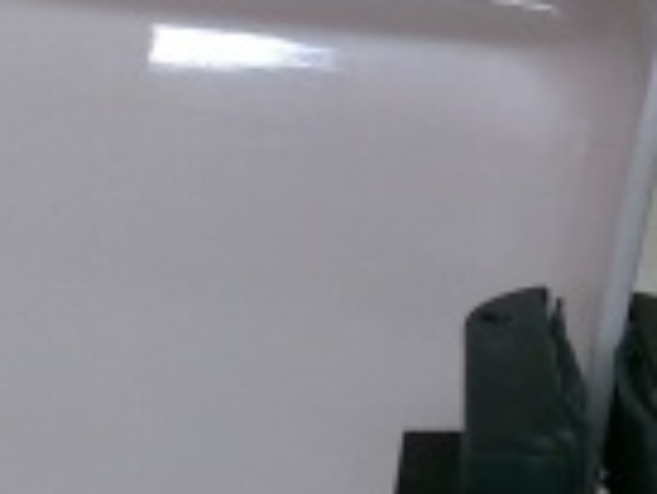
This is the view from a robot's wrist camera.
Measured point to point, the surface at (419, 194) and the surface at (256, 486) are 5 cm apart.
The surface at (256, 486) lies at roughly 17 cm from the camera.
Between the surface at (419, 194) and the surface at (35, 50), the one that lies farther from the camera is the surface at (35, 50).
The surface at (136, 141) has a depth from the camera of 19 cm.
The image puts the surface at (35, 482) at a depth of 18 cm.
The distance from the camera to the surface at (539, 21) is 17 cm.
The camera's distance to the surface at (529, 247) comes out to 16 cm.
